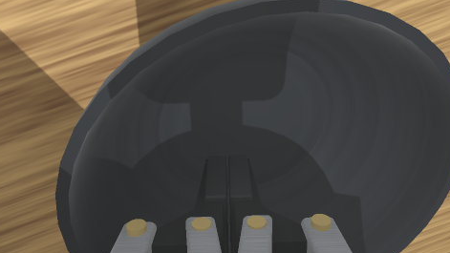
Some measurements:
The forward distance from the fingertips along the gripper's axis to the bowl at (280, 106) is 2cm.
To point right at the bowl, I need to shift 2cm to the right and 2cm up.
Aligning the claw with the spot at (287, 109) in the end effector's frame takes 2cm to the right and 2cm up.
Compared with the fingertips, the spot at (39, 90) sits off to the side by 6cm to the left.
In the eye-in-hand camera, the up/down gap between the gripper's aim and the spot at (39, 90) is 3cm up.
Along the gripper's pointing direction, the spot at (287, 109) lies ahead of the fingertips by 2cm.
